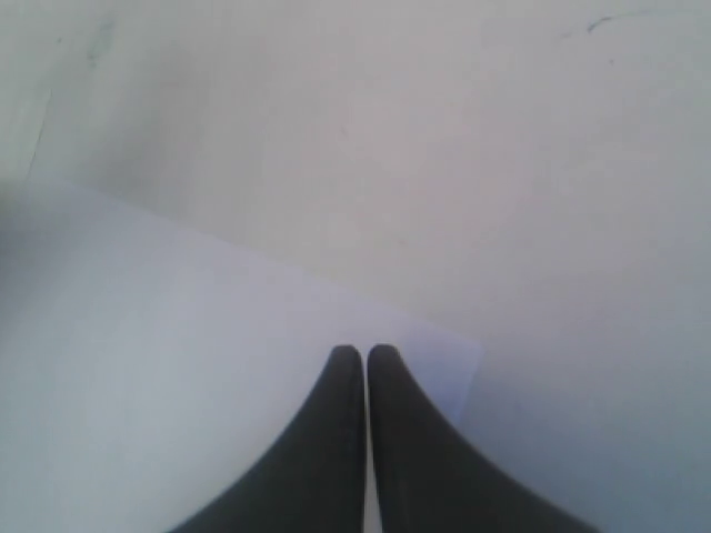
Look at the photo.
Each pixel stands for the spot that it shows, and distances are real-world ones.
Operator: How far is the spot at [647, 347] away from the spot at [697, 389]?
Robot: 11 mm
Operator: Distance of the spot at [138, 113] relative to the spot at [447, 235]?
Robot: 132 mm
Operator: How much is the distance from the spot at [547, 442] to the spot at [494, 179]?
Robot: 61 mm
Operator: What's the distance to the spot at [547, 442] from the camera position?
Robot: 114 mm
Operator: Is the spot at [494, 179] farther from the camera than the spot at [647, 347], or is it the other way around?
Robot: the spot at [494, 179]
Operator: Has the spot at [346, 198] got more than 70 mm of space between it and the camera?
Robot: yep
Operator: Is it the spot at [697, 389] or the spot at [447, 235] that's farther from the camera?
Robot: the spot at [447, 235]
